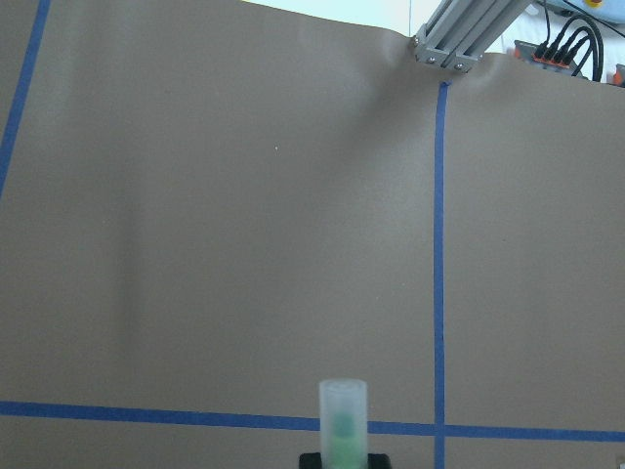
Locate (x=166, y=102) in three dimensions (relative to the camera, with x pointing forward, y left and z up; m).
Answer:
(0.421, 0.136, 0.125)

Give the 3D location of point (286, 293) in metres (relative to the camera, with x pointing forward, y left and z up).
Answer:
(0.408, 0.023, -0.051)

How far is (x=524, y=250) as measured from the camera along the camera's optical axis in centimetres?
47.1

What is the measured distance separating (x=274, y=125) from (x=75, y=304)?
0.237m

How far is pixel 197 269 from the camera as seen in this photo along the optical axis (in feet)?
1.297

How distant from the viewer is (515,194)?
483mm

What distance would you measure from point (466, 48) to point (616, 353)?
352 millimetres

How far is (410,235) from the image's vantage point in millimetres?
446

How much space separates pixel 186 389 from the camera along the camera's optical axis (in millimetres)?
373

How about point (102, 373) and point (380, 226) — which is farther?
point (380, 226)

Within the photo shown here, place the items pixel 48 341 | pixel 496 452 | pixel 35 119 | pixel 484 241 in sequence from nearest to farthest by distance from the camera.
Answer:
pixel 48 341 < pixel 35 119 < pixel 496 452 < pixel 484 241

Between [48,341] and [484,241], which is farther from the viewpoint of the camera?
[484,241]

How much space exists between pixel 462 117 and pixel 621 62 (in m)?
0.406

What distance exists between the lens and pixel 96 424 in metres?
0.353

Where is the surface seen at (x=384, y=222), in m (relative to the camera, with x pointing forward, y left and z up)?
(0.443, -0.070, 0.014)

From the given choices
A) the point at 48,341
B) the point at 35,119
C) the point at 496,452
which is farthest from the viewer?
the point at 496,452

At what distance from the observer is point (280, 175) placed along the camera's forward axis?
430mm

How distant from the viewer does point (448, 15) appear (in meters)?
0.422

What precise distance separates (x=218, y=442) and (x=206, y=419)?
2.0 cm

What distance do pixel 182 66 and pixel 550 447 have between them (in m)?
0.505

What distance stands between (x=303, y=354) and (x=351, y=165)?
7.34 inches

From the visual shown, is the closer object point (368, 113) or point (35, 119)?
point (35, 119)

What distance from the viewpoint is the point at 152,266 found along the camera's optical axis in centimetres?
38.8
